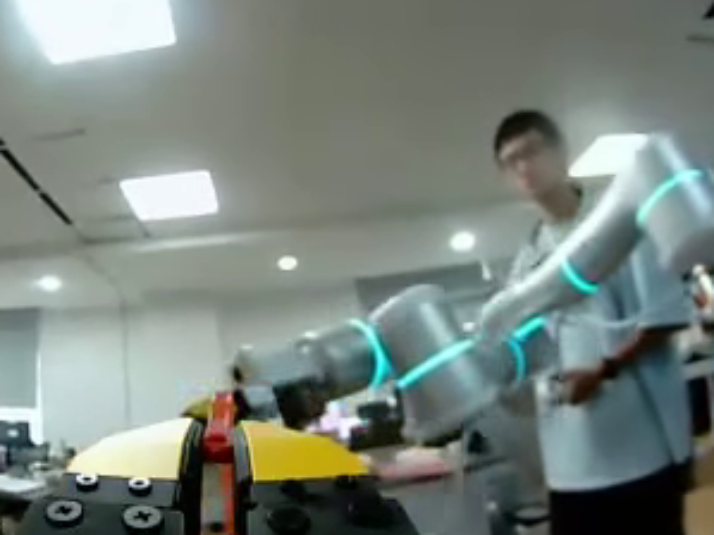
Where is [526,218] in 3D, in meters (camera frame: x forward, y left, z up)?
(4.950, -1.745, 0.445)

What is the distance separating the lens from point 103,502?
72mm

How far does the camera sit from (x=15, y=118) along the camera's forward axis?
6.851 feet

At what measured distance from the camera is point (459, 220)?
4590 millimetres

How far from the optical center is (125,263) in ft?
13.268

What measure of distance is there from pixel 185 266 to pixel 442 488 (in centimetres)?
329.5

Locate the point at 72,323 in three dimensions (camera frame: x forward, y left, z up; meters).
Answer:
(4.674, 2.914, -0.659)

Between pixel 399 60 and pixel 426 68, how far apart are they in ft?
0.593

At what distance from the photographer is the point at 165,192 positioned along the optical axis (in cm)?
319.6

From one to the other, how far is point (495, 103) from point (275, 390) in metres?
2.879

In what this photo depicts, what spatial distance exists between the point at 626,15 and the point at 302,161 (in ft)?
7.386

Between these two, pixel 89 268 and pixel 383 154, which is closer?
pixel 383 154

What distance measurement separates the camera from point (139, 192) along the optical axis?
10.206ft

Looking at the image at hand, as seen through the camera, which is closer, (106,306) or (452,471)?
(452,471)

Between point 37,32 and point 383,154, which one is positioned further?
point 383,154

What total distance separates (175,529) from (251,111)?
2.705 meters

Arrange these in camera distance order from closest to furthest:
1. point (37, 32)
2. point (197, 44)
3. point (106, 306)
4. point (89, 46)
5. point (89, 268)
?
point (37, 32) < point (89, 46) < point (197, 44) < point (89, 268) < point (106, 306)

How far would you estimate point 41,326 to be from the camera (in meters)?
4.602

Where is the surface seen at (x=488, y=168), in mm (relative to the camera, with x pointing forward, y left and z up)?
(3902, -1069, 749)

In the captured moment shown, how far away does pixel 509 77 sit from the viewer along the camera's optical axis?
9.038 ft

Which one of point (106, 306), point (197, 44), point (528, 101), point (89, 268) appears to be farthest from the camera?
point (106, 306)

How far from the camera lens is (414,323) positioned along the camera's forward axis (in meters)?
0.672

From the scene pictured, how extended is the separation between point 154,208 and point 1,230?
1315 millimetres
